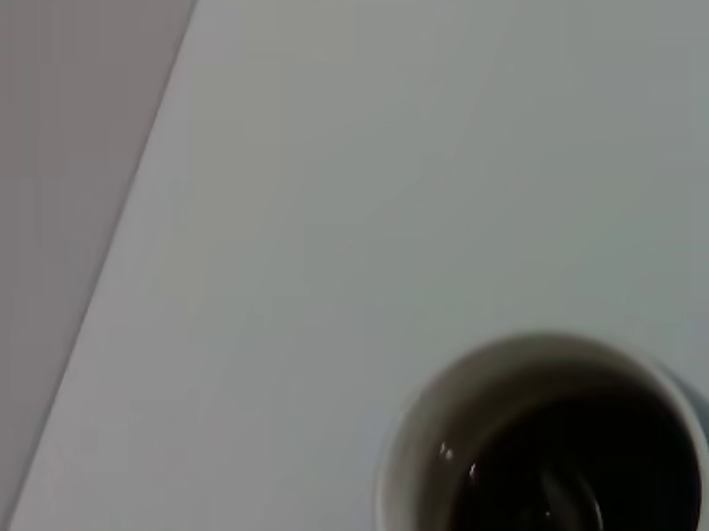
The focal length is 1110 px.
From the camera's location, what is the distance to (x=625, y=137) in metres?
0.380

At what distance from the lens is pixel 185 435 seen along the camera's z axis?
1.369ft

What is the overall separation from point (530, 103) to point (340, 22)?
0.101 m

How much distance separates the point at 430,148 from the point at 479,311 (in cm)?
7.2

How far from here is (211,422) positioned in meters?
0.415

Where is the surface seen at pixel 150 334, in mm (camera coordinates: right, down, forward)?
(-80, 27, 443)

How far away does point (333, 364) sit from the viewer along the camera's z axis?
39.9 centimetres

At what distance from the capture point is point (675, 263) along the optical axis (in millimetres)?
353

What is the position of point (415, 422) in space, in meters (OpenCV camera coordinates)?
(0.017, 0.044, 0.307)

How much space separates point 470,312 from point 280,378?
0.076 metres

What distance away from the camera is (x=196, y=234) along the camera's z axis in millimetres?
454

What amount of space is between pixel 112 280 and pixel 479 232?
162 mm

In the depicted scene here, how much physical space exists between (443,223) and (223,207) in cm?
10.0

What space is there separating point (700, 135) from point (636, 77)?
0.035m

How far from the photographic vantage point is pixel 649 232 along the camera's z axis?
1.187 feet

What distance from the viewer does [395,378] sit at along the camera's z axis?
1.260 ft

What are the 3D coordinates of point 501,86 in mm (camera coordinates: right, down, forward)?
(55, -67, 413)

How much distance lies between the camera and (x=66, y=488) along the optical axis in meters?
0.430

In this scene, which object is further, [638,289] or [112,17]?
[112,17]
